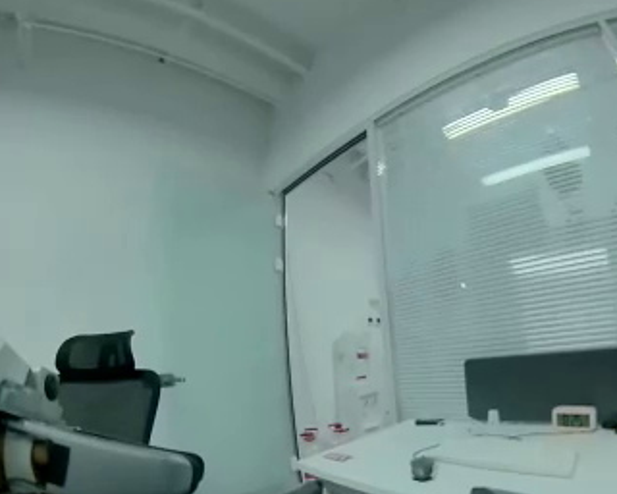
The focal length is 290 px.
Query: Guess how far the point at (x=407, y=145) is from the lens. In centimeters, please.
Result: 151.8 centimeters
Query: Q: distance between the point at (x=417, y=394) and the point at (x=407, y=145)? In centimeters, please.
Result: 125.6 centimeters
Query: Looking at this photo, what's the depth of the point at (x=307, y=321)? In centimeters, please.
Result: 242.9 centimeters
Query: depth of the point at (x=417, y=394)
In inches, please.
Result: 42.0 inches
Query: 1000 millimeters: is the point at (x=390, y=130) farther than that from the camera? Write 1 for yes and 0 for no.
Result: 1
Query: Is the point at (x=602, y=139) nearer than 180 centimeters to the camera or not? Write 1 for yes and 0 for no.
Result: 1
